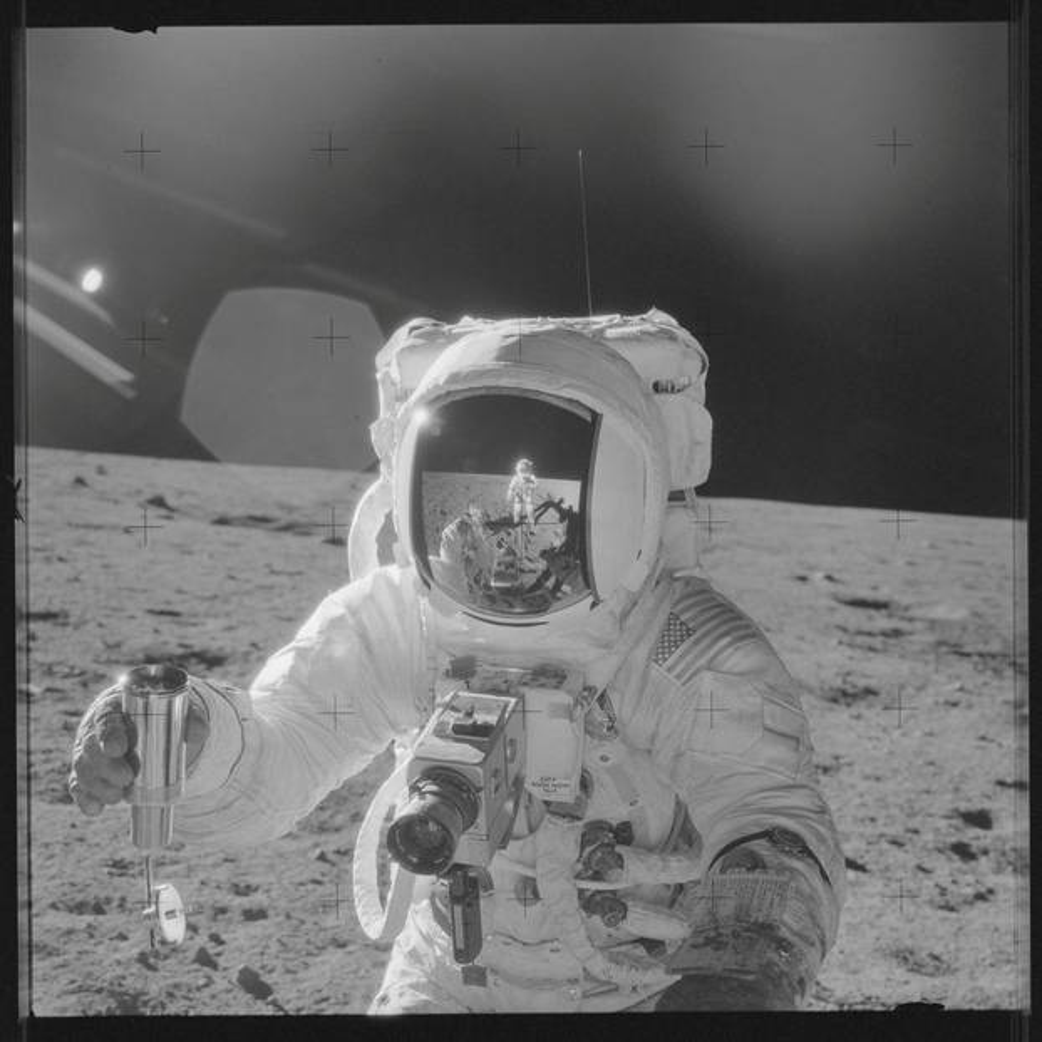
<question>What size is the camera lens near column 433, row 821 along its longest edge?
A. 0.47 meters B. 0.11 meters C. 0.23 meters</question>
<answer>B.</answer>
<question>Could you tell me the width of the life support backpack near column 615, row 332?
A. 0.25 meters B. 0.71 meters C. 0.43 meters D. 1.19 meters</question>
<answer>C.</answer>
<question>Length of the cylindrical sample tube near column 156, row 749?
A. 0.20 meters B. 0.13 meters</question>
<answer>A.</answer>
